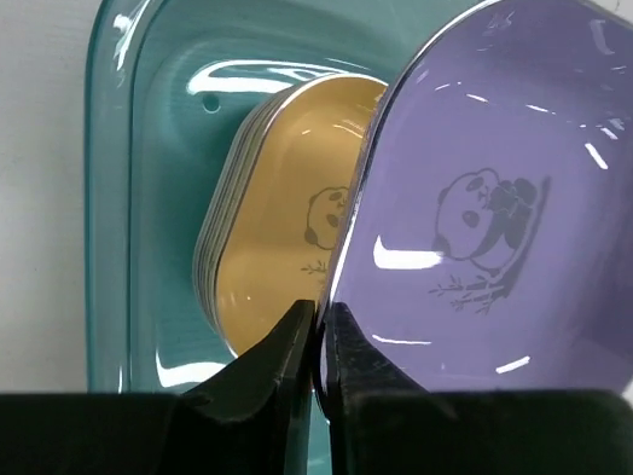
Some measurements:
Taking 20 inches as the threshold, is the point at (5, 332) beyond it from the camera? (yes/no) no
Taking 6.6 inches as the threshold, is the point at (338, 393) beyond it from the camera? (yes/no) no
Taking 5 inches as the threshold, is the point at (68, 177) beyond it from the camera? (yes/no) yes
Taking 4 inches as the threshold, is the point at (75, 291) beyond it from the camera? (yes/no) yes
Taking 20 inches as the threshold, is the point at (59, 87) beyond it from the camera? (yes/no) no
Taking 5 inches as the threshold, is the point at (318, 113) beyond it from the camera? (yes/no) yes
